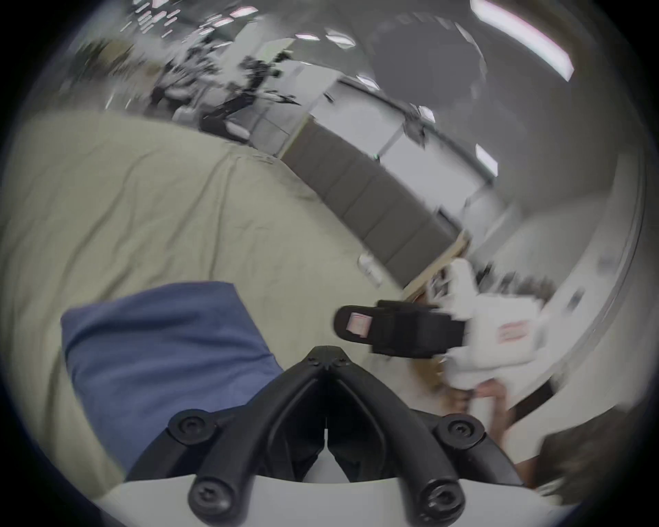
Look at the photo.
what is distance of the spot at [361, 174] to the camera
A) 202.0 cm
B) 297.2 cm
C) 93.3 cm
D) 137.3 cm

C) 93.3 cm

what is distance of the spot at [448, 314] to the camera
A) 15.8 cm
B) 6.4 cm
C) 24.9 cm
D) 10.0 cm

A) 15.8 cm

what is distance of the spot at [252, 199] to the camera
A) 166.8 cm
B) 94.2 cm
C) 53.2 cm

C) 53.2 cm

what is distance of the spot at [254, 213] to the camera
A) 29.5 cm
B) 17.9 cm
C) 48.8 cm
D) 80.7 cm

C) 48.8 cm

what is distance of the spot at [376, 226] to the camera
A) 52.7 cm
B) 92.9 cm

B) 92.9 cm

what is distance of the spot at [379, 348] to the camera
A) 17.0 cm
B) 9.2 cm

A) 17.0 cm

